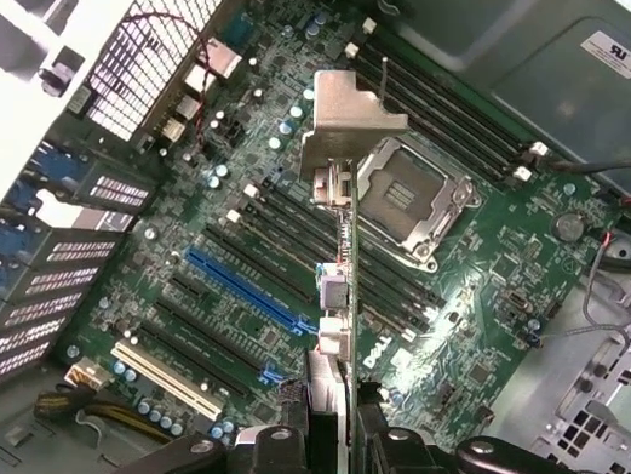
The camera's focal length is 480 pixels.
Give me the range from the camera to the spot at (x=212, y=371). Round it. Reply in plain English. Roughly 33 cm.
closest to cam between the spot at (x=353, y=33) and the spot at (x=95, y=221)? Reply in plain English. It looks like the spot at (x=95, y=221) is nearer.
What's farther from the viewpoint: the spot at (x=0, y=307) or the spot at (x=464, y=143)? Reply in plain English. My answer is the spot at (x=464, y=143).
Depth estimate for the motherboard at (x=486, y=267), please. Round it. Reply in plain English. 34 cm or so.
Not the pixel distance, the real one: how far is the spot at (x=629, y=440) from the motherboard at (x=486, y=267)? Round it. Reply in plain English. The distance is about 14 cm.
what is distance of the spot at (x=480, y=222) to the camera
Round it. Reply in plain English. It's roughly 34 cm from the lens.
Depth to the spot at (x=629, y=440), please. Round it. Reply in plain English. It's roughly 30 cm from the lens.
